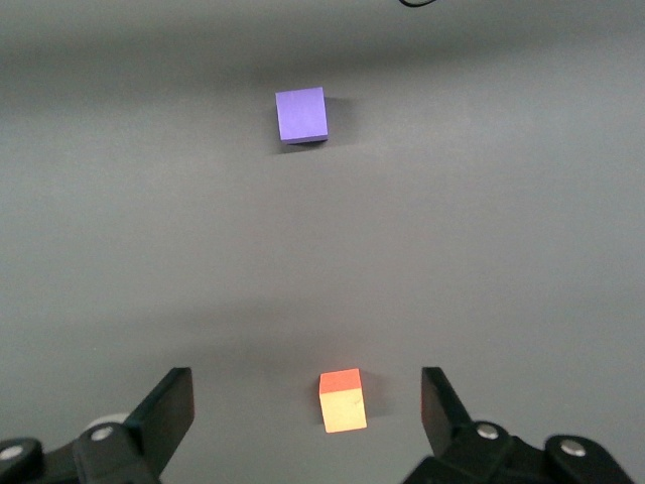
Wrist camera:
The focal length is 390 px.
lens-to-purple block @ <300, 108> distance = 50.3 centimeters
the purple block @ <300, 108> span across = 6.0 centimeters
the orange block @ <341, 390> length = 8.4 centimeters
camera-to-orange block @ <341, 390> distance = 55.6 centimeters
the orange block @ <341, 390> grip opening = 6.0 centimeters
